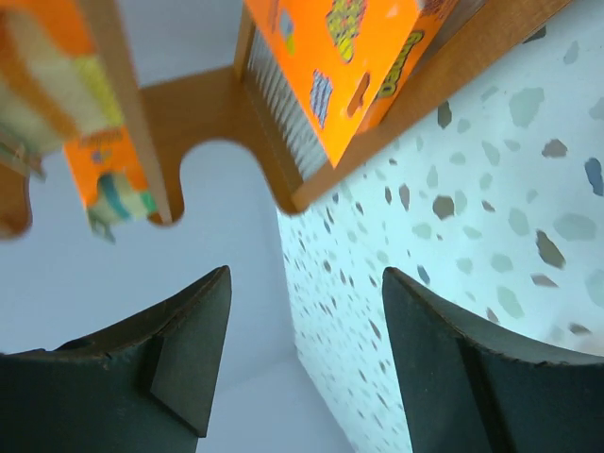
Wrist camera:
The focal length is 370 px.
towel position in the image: no towel visible
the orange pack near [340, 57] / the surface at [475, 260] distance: 0.150 m
